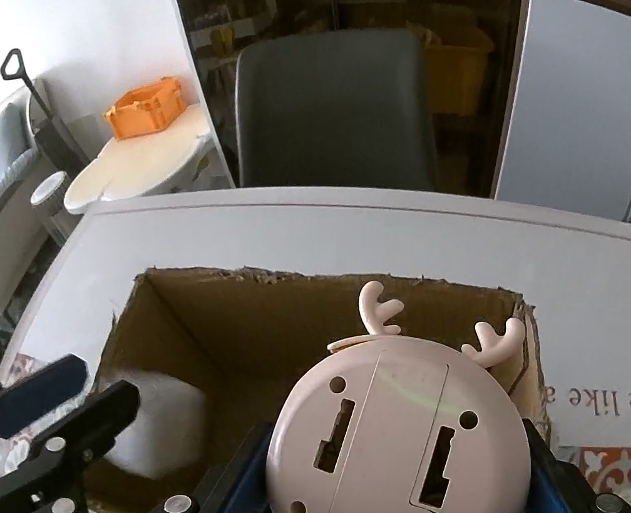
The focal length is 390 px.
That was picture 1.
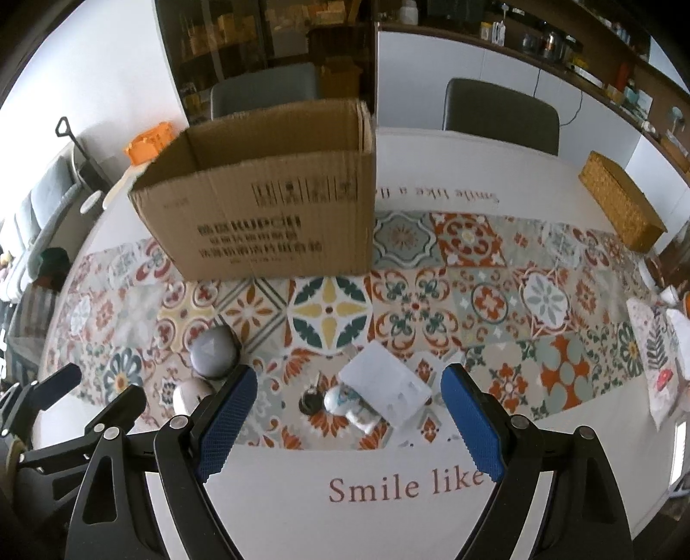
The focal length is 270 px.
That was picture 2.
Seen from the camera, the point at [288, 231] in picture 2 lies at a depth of 224 millimeters.
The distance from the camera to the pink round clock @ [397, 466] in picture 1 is 77 millimeters.
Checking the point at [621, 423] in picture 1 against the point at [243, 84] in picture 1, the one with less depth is the point at [621, 423] in picture 1.
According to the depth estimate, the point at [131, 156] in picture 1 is 1261 millimeters from the camera.
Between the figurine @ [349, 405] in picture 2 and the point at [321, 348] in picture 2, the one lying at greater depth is the point at [321, 348] in picture 2.
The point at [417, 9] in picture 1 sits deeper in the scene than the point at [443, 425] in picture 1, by 715 millimeters.
